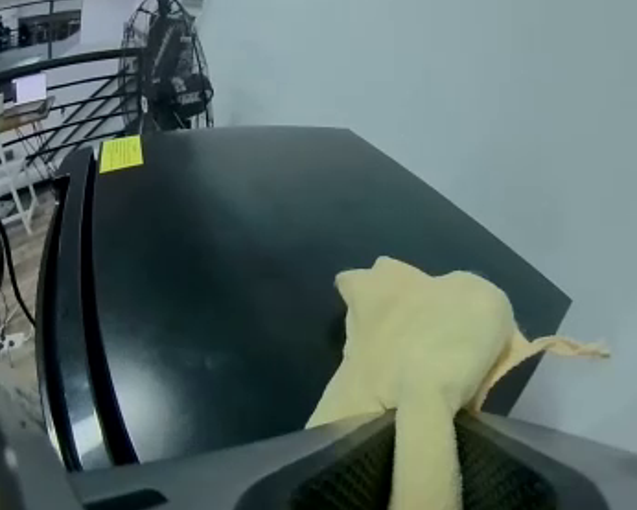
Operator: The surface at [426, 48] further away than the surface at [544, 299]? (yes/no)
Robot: yes
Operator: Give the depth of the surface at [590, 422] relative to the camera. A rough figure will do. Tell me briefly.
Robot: The camera is separated from the surface at [590, 422] by 11 inches.
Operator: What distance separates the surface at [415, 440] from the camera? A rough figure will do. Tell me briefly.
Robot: The surface at [415, 440] has a depth from the camera of 3 inches.
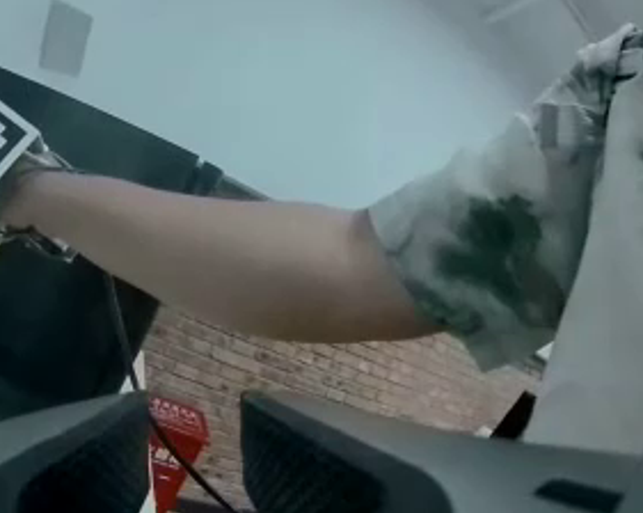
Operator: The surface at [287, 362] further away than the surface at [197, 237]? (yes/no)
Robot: yes
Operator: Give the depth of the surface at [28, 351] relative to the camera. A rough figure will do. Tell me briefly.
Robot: The camera is separated from the surface at [28, 351] by 13 inches.
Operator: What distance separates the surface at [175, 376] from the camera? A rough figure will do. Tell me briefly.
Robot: The surface at [175, 376] has a depth from the camera of 50 inches.
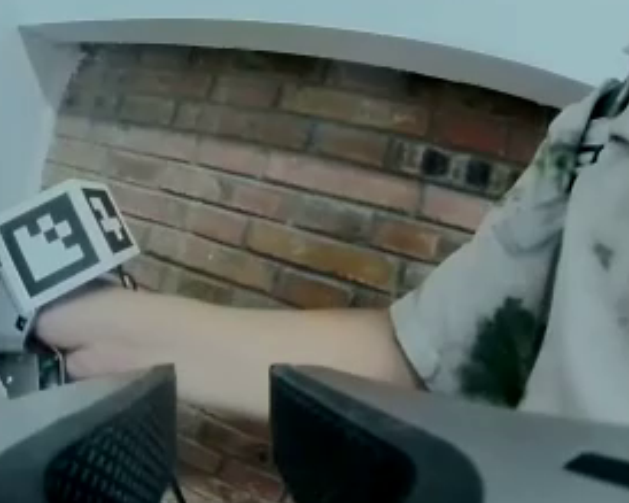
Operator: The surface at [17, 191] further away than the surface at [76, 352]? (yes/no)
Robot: yes
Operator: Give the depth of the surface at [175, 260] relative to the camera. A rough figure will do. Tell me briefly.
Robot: The camera is separated from the surface at [175, 260] by 22 inches.
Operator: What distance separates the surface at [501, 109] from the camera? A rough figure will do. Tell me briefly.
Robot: The surface at [501, 109] has a depth from the camera of 20 inches.
